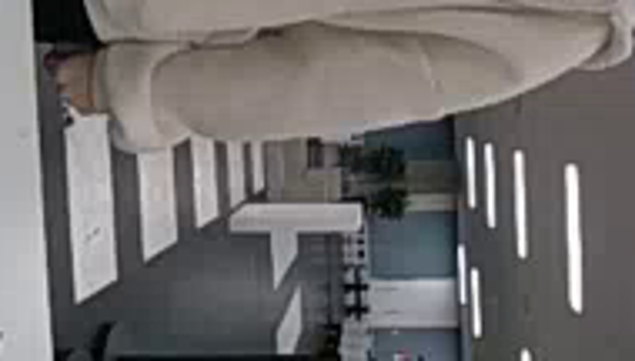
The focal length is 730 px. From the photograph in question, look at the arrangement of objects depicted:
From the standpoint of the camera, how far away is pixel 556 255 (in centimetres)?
719.0

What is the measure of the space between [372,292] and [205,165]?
930.3 cm

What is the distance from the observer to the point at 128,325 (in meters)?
2.98

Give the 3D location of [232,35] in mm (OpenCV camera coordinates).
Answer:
(-91, -153, 754)

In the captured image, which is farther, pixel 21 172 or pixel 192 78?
pixel 192 78

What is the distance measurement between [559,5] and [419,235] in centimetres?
1235.6

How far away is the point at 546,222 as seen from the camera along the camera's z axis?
7433 mm

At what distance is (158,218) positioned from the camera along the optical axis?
3.43m

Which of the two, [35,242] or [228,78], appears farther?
[228,78]

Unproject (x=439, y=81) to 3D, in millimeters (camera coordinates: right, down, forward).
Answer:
(123, -103, 759)

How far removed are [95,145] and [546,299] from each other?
596.3 cm

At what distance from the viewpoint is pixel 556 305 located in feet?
23.58

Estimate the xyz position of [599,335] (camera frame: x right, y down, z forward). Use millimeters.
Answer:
(2149, 1189, 5844)

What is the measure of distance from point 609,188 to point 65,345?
4291 millimetres

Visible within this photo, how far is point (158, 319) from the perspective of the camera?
133.62 inches

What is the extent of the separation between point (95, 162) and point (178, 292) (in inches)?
48.82

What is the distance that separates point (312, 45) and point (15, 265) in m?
0.36

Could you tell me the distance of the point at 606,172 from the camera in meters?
5.51

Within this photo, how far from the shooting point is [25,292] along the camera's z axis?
0.64 meters

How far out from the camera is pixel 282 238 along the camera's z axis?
7577 millimetres
